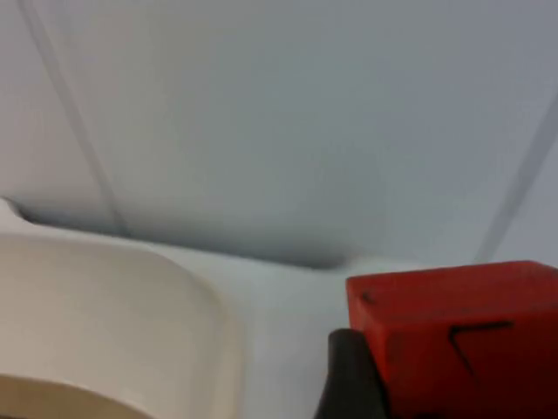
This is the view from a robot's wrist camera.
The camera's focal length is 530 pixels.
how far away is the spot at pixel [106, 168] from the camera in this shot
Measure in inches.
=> It's about 22.2 inches away.
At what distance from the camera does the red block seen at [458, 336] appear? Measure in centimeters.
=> 9.3 centimeters from the camera.
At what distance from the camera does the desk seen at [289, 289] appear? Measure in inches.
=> 22.7 inches or so.
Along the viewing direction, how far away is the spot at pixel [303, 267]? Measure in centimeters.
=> I'd estimate 63.7 centimeters.
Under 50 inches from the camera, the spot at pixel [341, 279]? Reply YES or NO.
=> YES
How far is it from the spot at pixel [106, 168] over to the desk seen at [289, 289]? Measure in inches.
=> Best guess: 9.2 inches.
